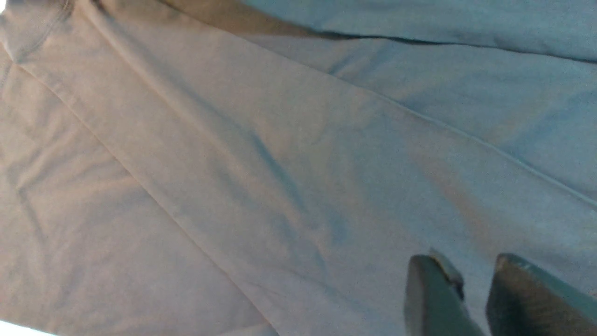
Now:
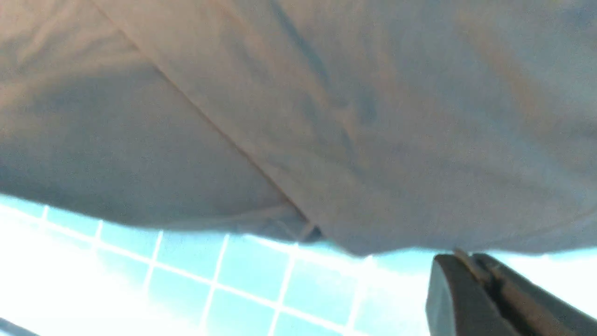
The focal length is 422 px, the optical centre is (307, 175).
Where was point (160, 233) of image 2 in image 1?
out of view
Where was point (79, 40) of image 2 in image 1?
[76, 166]
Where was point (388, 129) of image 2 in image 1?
[356, 249]
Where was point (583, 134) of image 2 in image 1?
[530, 255]
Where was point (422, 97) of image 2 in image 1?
[386, 220]
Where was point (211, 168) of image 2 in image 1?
[192, 287]
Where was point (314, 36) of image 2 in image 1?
[289, 165]
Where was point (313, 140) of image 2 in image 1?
[288, 259]
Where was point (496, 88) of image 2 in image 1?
[450, 213]
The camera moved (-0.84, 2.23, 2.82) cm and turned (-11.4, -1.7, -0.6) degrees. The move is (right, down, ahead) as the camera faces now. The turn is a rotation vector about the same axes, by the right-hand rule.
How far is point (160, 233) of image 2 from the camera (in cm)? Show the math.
Same point in image 1: out of view, so can't triangulate
Estimated depth ~ 30.4 cm
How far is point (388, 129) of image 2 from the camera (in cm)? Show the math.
Same point in image 1: (356, 249)
Lens distortion: small
Corrected for the turn = (356, 249) rotated by (11.4, 1.7, 0.6) degrees = (368, 165)
Parallax in y = 165 - 129 = 36 px
Pixels from centre = 165 - 175 = -10 px
Depth = (focal length * move down - pixels from centre * move ahead) / parallax = (422 * 2.23 - (-10) * 2.82) / 36 = (941.06 - (-28.2)) / 36 = 969.26 / 36 = 26.9 cm
